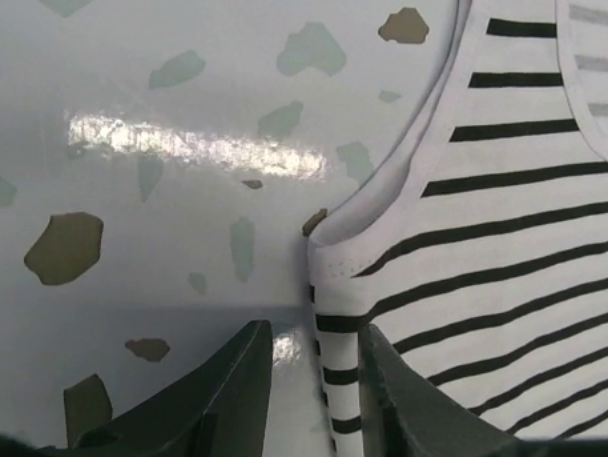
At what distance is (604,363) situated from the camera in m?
0.248

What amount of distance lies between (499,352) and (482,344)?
0.040 ft

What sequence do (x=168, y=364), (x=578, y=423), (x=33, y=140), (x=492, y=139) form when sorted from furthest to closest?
(x=578, y=423) → (x=492, y=139) → (x=168, y=364) → (x=33, y=140)

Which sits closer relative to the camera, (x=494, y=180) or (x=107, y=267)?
(x=107, y=267)

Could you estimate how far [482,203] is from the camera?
187 millimetres

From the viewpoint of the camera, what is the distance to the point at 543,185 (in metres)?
0.203

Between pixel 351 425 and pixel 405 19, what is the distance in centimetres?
13.1

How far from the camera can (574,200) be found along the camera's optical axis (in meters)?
0.215

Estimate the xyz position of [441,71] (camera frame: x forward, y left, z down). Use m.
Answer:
(0.170, -0.045, -0.052)

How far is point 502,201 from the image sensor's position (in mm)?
192

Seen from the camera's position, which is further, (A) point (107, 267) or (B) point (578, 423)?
(B) point (578, 423)

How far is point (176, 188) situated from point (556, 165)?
0.504 feet

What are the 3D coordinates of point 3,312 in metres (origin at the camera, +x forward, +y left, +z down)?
(0.121, 0.068, 0.019)

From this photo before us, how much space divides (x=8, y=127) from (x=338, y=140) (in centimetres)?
8.4

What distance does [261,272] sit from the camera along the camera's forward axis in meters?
0.150

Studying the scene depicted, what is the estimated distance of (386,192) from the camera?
16.7 centimetres

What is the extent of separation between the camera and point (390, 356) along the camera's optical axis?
111mm

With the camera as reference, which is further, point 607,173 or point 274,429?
point 607,173

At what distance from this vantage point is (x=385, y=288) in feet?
0.553

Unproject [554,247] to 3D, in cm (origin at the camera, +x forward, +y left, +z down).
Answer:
(21.3, -10.6, 0.8)

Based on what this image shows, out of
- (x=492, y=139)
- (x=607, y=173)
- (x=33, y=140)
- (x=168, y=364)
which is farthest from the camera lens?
(x=607, y=173)

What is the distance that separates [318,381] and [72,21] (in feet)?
0.391

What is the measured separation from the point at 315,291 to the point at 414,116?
6.5 centimetres
